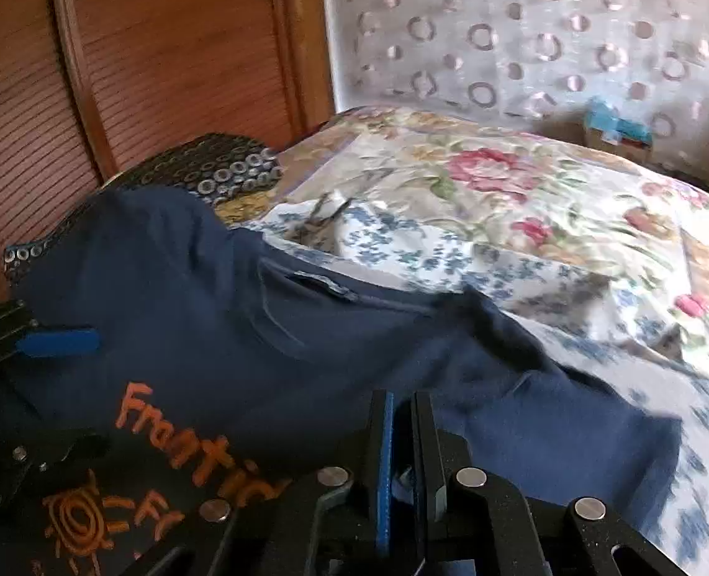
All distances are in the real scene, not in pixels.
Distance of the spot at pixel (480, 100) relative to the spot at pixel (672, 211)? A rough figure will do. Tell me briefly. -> It's about 1199 millimeters.
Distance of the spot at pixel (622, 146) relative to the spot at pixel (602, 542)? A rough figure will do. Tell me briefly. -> It's about 1697 millimeters.
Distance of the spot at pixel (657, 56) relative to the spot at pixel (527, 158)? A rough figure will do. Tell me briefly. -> It's about 1002 millimeters.
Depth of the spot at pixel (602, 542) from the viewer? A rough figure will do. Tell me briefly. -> Around 46 millimeters.
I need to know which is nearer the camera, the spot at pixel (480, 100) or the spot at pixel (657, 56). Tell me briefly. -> That's the spot at pixel (657, 56).
